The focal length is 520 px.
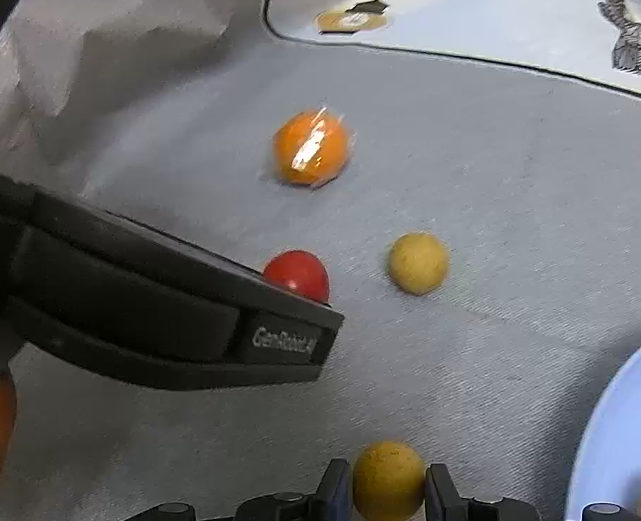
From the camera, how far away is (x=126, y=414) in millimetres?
218

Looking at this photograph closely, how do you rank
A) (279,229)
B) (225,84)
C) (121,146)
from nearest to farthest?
1. (279,229)
2. (121,146)
3. (225,84)

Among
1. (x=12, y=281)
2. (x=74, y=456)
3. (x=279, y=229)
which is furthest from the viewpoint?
(x=279, y=229)

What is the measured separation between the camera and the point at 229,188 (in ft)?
0.976

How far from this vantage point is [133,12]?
0.264m

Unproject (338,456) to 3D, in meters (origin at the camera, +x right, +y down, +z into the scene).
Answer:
(0.006, 0.075, 0.193)

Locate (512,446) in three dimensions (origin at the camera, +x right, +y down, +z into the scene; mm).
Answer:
(74, 71, 184)

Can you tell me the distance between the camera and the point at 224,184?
0.300 metres

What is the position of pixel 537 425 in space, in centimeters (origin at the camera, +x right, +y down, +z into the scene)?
(8.6, 6.4, 18.8)

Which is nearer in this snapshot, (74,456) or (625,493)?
(625,493)

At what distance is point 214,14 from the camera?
313 millimetres

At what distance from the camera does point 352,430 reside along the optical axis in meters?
0.199

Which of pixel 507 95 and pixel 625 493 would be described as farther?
pixel 507 95

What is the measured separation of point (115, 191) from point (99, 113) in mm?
51

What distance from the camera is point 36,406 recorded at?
228 millimetres

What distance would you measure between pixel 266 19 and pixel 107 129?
0.537 feet

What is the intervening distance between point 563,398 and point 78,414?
0.716ft

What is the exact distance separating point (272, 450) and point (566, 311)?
143 mm

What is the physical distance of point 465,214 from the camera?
0.262 meters

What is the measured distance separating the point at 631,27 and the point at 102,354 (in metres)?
0.477

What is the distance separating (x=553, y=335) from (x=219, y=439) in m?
0.151

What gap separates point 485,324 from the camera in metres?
0.221

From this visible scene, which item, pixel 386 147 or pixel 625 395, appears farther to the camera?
pixel 386 147
